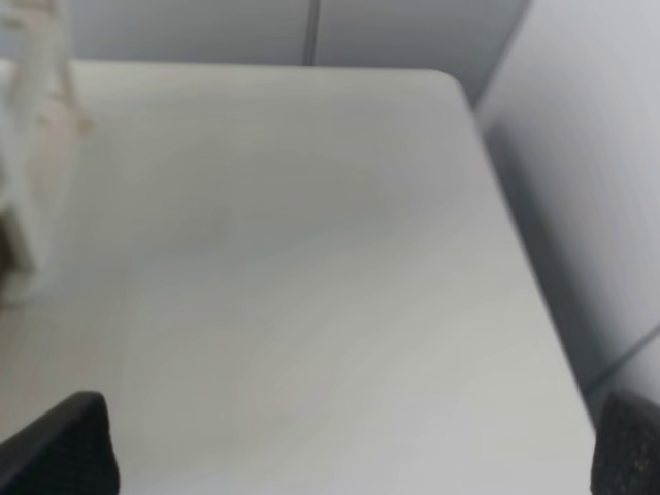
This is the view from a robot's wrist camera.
**Question:** Which is nearer to us in this shot, the point at (26, 155) or the point at (166, 226)?
**Answer:** the point at (26, 155)

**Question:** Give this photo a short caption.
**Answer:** Blurry view of a pale tabletop

**Question:** What's the distance to the point at (71, 419) from the camera position in mm? No need to be exact.
**Answer:** 105 mm

**Question:** How far away from the viewer does the point at (433, 311) sit in mm? No need to be exact.
**Answer:** 486 mm

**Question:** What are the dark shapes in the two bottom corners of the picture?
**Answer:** Probably the gripper's fingers

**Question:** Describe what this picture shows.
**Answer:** A blurry, mostly bare pale surface with a rounded corner stands near grey panels, with a whitish and tan object at the left edge and dark gripper tips in the bottom corners.

**Question:** i need the depth for the point at (159, 37)
Report lengths in mm. No need to be exact.
**Answer:** 681 mm

